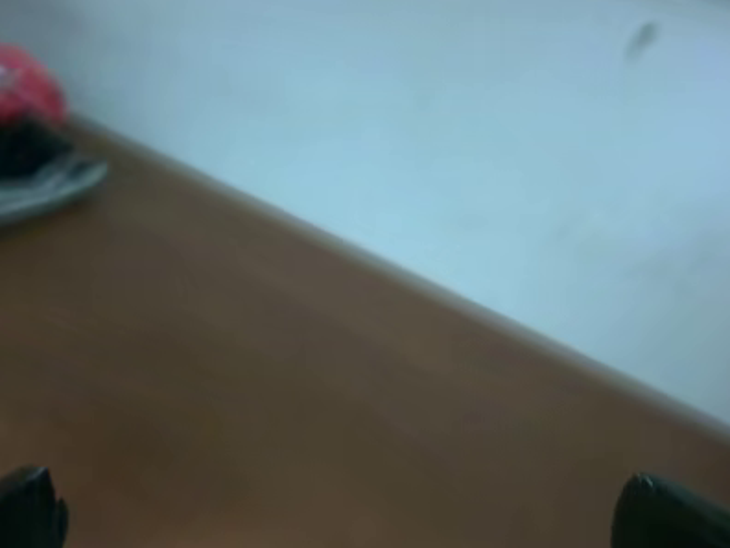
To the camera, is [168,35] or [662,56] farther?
[168,35]

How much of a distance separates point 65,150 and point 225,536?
1.549 ft

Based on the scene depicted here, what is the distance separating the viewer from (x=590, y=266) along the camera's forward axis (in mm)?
664

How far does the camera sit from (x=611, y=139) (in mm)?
598

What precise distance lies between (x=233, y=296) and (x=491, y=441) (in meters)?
0.29

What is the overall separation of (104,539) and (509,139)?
0.52 meters

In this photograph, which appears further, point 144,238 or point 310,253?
point 310,253

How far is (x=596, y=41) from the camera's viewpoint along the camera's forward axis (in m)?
0.56

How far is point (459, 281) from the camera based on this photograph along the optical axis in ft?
2.40

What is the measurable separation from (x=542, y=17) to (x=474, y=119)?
0.376 ft

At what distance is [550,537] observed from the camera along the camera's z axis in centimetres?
48.5

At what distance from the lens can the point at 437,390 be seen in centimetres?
58.7

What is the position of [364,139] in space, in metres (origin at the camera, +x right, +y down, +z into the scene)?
(-0.002, -0.155, 0.693)

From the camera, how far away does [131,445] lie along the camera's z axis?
0.43 m

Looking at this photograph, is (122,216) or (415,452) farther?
(122,216)

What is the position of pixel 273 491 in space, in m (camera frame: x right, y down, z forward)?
(-0.068, 0.162, 0.441)

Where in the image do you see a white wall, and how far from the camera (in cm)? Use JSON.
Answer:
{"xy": [491, 119], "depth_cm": 63.1}

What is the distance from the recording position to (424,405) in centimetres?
56.7
